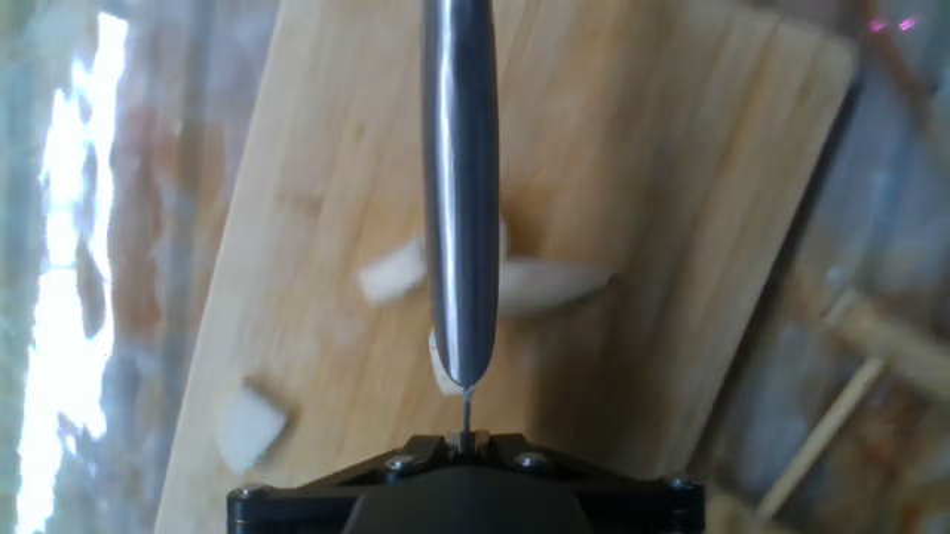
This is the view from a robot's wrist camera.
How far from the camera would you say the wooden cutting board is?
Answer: 11.1 inches
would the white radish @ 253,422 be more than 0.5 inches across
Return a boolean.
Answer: true
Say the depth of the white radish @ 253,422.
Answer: 12.0 inches
